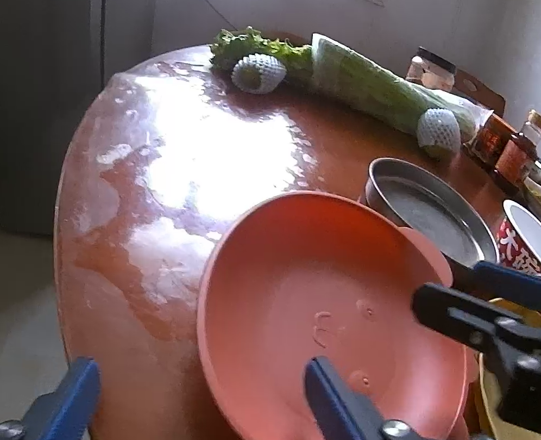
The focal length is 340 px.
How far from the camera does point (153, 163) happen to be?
0.227m

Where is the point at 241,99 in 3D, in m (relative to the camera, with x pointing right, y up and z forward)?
(-0.029, 0.142, 0.373)

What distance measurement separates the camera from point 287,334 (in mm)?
145

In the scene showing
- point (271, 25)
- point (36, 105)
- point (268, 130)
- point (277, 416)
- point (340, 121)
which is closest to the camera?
point (277, 416)

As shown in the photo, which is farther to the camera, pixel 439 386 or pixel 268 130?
pixel 268 130

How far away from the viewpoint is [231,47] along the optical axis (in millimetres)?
405

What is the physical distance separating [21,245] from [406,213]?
121.9cm

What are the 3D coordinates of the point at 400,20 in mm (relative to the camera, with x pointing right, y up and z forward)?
(607, 886, 1205)

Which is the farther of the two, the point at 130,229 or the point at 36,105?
the point at 36,105

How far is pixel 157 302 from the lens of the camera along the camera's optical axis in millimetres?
143

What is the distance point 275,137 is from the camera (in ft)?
1.015

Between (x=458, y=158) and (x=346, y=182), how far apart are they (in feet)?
1.055

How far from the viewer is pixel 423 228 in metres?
0.263

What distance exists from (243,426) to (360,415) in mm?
36

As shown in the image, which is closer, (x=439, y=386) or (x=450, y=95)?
(x=439, y=386)

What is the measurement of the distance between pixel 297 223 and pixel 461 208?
214 millimetres

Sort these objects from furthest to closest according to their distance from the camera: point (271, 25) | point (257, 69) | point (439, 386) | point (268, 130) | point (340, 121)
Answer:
point (271, 25), point (340, 121), point (257, 69), point (268, 130), point (439, 386)

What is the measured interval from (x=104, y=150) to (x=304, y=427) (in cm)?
22.7

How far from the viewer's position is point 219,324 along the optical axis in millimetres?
119

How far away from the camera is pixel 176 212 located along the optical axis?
19.4 cm

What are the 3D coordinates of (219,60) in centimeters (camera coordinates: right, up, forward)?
(-6.2, 23.1, 43.7)

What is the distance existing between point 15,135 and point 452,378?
108.1 centimetres

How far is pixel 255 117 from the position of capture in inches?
13.25
